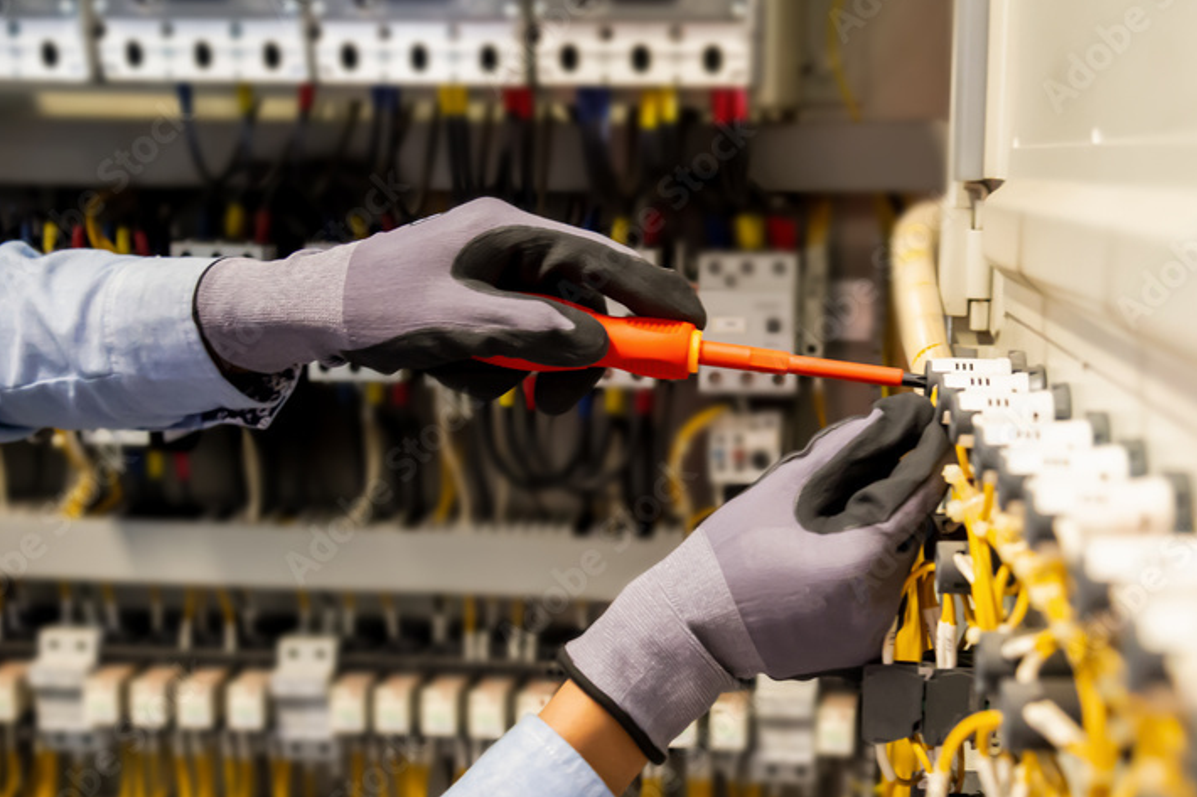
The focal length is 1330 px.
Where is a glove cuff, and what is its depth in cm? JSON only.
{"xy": [646, 666], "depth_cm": 54.4}
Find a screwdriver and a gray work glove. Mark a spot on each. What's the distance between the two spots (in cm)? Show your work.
Screwdriver: at (697, 353), depth: about 56.5 cm
Gray work glove: at (439, 300), depth: about 57.5 cm
Gap in the image plane: about 11.5 cm
Depth gap = 57.5 - 56.5 = 1.0 cm
Distance = sqrt(gap in the image plane^2 + depth gap^2) = sqrt(11.5^2 + 1.0^2) = 11.5 cm
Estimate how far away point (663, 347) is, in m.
0.57
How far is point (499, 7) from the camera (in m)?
0.83
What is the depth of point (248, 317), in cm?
61.0
